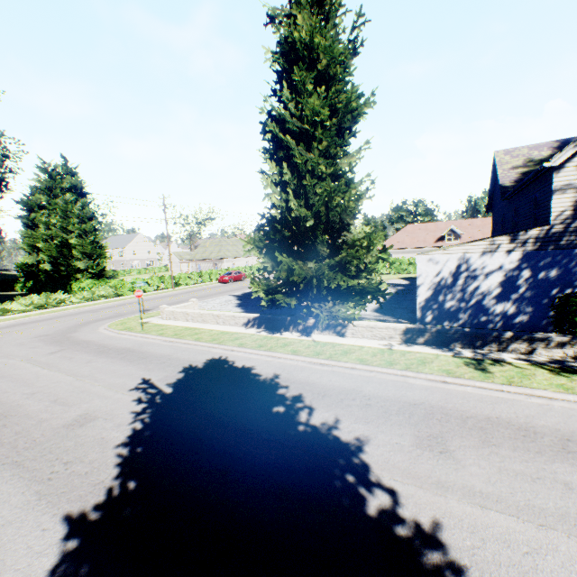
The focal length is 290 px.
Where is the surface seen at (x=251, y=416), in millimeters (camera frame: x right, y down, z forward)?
(-917, 3227, 7246)

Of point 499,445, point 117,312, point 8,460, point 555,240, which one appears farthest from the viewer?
point 117,312

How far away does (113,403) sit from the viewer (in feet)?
27.4

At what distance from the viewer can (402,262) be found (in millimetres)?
39531

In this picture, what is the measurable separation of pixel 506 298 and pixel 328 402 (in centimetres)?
1034

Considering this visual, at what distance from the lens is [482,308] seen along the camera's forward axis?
1330cm

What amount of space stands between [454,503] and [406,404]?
296 centimetres

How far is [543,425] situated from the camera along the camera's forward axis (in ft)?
20.7

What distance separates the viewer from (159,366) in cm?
1102

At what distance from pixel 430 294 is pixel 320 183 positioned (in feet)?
25.5

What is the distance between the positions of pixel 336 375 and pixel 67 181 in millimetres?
68934

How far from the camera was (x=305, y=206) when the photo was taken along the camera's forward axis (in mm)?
12531

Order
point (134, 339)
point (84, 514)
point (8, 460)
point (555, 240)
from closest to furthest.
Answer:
point (84, 514) → point (8, 460) → point (555, 240) → point (134, 339)

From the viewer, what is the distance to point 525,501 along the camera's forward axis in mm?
4484

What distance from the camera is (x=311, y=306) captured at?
14102 mm

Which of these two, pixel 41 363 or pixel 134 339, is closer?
pixel 41 363

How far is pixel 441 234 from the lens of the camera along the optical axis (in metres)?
49.1

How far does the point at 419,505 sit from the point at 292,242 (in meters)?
10.5

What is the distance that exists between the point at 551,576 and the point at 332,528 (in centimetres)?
264

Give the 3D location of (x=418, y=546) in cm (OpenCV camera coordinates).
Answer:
(176, 350, 391)

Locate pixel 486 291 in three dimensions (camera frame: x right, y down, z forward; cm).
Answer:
(902, 14, 1315)

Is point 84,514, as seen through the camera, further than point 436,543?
Yes

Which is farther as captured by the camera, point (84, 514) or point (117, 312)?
point (117, 312)
